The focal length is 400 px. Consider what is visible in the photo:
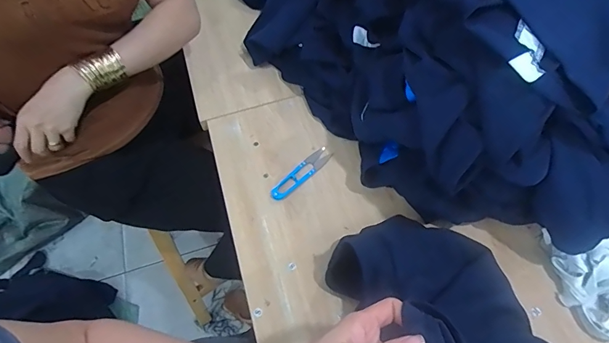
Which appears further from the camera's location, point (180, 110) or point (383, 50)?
point (180, 110)

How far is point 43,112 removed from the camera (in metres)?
0.544

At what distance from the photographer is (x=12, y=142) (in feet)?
1.860

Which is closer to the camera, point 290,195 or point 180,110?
point 290,195

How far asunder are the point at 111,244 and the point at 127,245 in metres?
0.067

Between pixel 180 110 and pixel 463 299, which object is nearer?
pixel 463 299

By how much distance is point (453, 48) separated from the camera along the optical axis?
1.420 ft

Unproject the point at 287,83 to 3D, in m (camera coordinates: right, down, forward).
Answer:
(-0.031, -0.161, 0.724)

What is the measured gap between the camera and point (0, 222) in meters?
1.355

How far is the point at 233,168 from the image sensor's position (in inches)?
25.08

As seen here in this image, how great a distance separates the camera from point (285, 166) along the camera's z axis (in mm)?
636

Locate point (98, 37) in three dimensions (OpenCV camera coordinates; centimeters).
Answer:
(-30.1, -19.5, 57.7)

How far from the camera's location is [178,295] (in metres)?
1.345

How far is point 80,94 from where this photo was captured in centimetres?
56.8

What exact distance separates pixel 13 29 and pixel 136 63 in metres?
0.169

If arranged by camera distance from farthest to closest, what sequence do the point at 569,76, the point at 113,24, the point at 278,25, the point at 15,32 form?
the point at 278,25 > the point at 113,24 > the point at 15,32 > the point at 569,76

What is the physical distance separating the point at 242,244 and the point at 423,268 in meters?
0.251

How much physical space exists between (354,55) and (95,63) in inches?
15.18

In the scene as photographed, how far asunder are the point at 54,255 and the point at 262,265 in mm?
1135

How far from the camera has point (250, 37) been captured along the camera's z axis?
0.743 m

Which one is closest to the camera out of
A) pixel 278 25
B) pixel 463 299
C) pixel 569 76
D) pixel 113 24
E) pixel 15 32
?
pixel 569 76

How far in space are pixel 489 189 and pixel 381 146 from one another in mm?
155

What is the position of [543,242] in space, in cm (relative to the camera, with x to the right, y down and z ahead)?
(32.7, 9.7, 54.2)
